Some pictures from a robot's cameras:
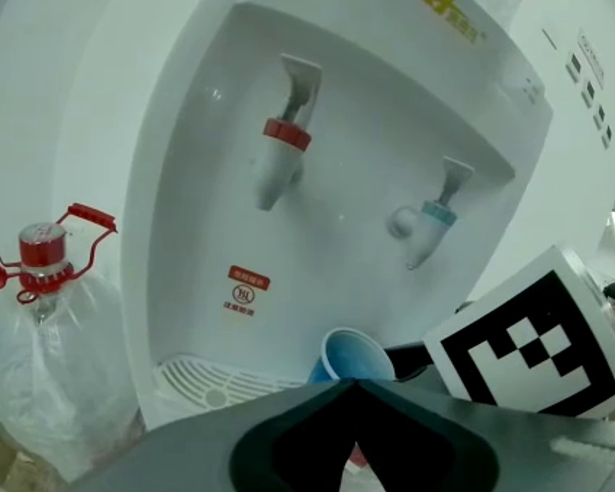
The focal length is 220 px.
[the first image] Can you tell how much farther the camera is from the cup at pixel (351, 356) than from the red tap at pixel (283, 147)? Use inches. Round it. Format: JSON {"result_in": 3}
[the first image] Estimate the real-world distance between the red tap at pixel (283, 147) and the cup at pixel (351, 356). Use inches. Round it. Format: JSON {"result_in": 7}
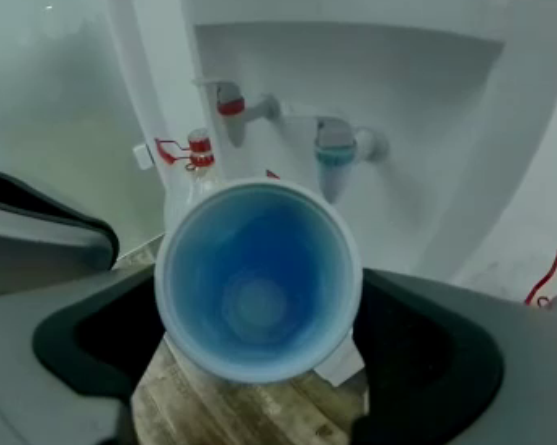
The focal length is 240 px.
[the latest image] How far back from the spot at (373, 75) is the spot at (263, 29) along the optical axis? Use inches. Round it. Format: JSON {"result_in": 1}
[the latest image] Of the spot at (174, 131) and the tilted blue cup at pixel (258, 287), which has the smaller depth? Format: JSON {"result": "tilted blue cup at pixel (258, 287)"}
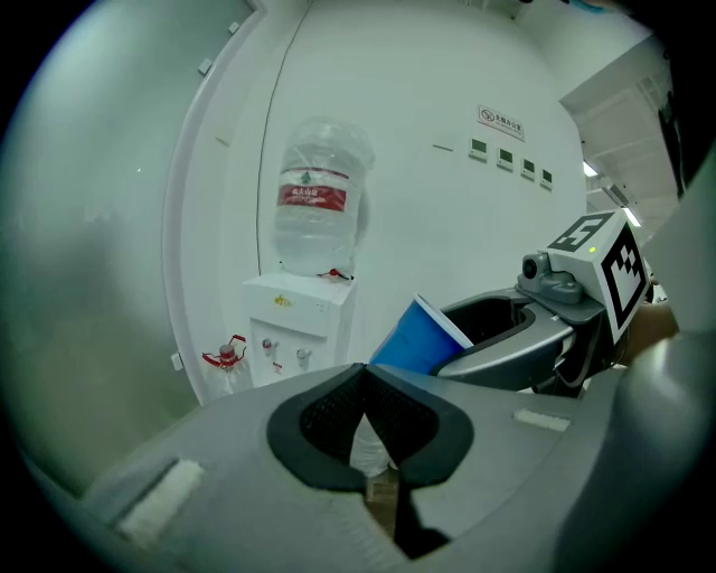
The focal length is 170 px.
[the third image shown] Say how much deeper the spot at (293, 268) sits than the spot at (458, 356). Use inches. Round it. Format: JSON {"result_in": 15}
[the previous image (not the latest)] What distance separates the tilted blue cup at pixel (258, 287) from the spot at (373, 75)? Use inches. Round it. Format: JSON {"result_in": 5}
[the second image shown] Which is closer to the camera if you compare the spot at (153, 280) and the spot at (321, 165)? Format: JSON {"result": "spot at (153, 280)"}
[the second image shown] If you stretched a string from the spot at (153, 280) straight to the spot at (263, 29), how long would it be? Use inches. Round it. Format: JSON {"result_in": 7}
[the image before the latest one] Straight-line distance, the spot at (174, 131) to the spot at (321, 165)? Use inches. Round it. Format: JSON {"result_in": 26}
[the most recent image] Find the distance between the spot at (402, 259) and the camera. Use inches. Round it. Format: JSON {"result_in": 25}
